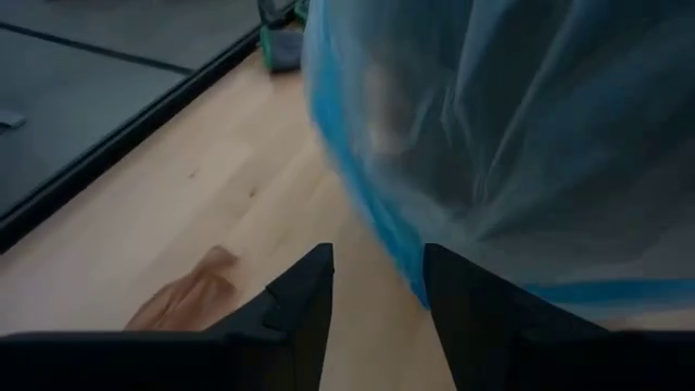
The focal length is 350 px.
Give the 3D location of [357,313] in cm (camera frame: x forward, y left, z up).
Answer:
(26.0, -0.6, -8.5)

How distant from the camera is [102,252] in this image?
0.305 meters

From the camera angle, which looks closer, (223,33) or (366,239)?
(366,239)

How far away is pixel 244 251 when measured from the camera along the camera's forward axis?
300mm

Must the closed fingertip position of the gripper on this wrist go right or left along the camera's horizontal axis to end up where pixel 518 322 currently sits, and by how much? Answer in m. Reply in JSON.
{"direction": "right", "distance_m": 0.019}

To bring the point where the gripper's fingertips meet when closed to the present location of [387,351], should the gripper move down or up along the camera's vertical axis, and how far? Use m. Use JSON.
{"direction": "down", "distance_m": 0.086}

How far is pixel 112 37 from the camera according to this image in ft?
8.381

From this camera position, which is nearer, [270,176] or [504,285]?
[504,285]

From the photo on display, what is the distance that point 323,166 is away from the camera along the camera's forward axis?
362 mm

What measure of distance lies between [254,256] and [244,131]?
6.70 inches

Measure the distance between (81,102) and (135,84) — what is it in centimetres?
30.7

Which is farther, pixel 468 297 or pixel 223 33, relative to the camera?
pixel 223 33

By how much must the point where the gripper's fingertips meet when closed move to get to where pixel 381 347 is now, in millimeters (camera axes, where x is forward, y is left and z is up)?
(134, -12, -84)

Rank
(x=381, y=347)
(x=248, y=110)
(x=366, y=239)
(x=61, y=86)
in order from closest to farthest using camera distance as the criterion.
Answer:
(x=381, y=347), (x=366, y=239), (x=248, y=110), (x=61, y=86)

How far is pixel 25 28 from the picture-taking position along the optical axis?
2.677 m

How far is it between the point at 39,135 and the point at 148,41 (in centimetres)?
103.3

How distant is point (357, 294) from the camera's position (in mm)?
270

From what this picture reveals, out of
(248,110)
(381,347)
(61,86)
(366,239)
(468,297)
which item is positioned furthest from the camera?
(61,86)

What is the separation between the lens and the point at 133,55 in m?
2.373

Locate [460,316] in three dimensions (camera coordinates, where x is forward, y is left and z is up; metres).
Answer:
(0.079, -0.025, -0.027)

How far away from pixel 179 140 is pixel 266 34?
19.5cm

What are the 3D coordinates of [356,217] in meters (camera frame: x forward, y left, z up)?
(0.317, -0.006, -0.017)

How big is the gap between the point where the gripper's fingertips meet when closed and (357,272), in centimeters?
17.7

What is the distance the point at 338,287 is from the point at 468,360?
203 millimetres

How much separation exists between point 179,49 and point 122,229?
2.533 meters

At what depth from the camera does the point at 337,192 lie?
33.8 cm

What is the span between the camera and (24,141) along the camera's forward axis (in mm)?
1824
